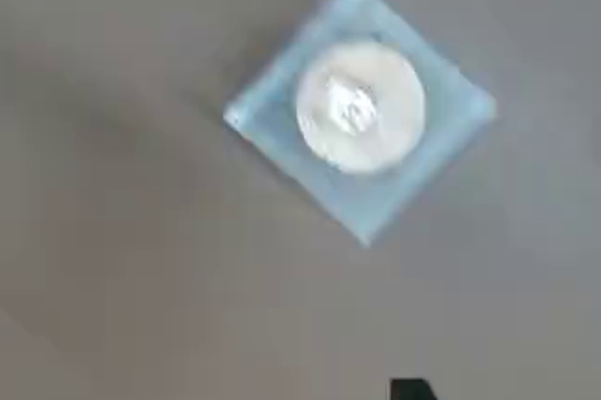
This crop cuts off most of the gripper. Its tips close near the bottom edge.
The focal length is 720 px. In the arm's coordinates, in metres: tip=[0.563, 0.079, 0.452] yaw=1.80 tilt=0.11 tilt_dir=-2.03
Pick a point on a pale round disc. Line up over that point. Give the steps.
Pale round disc: at (360, 94)
Spot straight below the gripper: (261, 173)
Offset right in the picture ~ 0.069 m
Offset up in the picture ~ 0.064 m
Picture right, in the arm's axes = (cos(yaw), sin(yaw)) = (cos(1.80), sin(1.80)) = (-0.227, 0.974)
Picture up, in the arm's axes = (-sin(yaw), cos(yaw)) = (-0.974, -0.227)
Move = offset right * picture right + offset up * picture up = 0.069 * (-0.227, 0.974) + 0.064 * (-0.974, -0.227) = (-0.078, 0.053) m
Target = tip + move = (0.563, 0.079) + (-0.078, 0.053) = (0.485, 0.132) m
Length of the move = sqrt((-0.078)**2 + 0.053**2) = 0.094 m
Lined up before moving (within 0.02 m)? 0.094 >= 0.02, so no
